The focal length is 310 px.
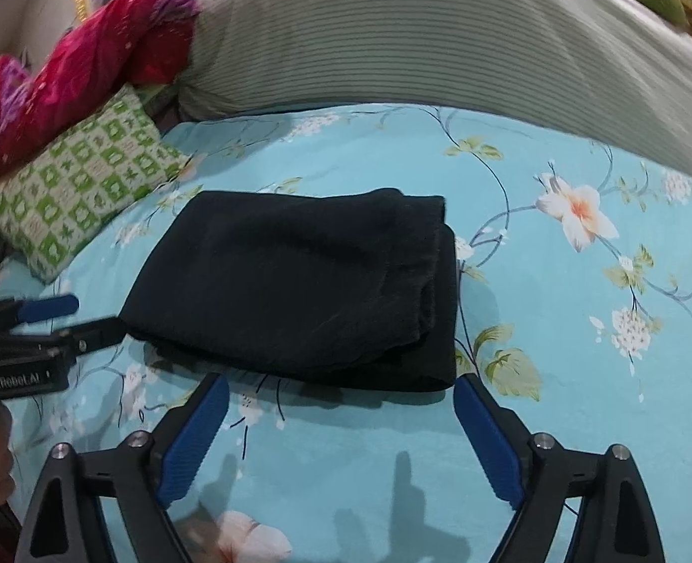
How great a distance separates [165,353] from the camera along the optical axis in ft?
0.690

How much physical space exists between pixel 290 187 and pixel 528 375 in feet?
0.985

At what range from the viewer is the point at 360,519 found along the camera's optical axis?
0.128m

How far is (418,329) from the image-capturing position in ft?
0.476

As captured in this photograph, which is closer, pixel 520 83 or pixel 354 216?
pixel 354 216

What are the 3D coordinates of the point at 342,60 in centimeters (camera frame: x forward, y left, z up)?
(38.1, 0.4, 33.4)

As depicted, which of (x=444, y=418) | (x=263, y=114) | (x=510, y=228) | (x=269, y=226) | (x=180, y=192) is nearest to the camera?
(x=444, y=418)

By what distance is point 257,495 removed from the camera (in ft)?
0.456

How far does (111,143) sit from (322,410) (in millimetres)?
513

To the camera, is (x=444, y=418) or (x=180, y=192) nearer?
(x=444, y=418)

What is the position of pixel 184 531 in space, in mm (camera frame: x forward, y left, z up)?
(118, 95, -146)

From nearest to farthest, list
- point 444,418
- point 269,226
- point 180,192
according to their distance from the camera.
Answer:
point 444,418 < point 269,226 < point 180,192

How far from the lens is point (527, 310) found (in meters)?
0.202

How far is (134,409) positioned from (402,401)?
0.644ft

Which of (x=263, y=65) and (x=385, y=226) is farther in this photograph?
(x=263, y=65)

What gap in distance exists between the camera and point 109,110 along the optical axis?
13.97 inches

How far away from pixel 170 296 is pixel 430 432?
7.78 inches

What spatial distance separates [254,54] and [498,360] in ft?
1.829

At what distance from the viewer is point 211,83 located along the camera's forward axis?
47.5 cm

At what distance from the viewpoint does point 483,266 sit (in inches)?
9.20

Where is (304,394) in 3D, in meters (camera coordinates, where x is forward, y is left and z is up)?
(0.183, 0.026, -0.071)

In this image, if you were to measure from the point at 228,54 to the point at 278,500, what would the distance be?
2.050 feet

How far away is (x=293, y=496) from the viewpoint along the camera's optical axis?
5.47 inches
